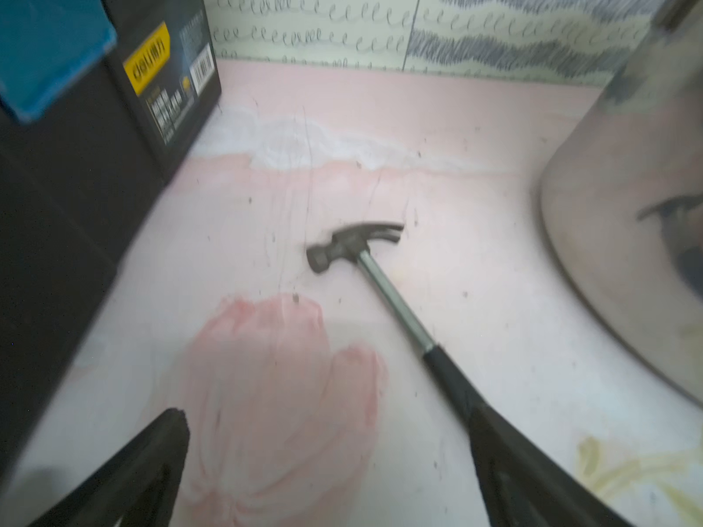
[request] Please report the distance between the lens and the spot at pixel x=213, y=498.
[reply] 5.0 inches.
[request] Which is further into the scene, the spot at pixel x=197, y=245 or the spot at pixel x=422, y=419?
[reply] The spot at pixel x=197, y=245, it's more distant.
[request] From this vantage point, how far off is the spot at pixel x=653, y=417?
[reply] Its depth is about 6.7 inches.
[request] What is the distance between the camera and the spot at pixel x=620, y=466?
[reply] It's roughly 6.2 inches from the lens.
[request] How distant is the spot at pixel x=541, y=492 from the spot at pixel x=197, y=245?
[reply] Around 7.9 inches, point to point.
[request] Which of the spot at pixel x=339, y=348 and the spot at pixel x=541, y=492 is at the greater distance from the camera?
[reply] The spot at pixel x=339, y=348, I'd say.
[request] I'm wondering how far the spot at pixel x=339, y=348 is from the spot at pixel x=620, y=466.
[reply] About 5.7 inches apart.
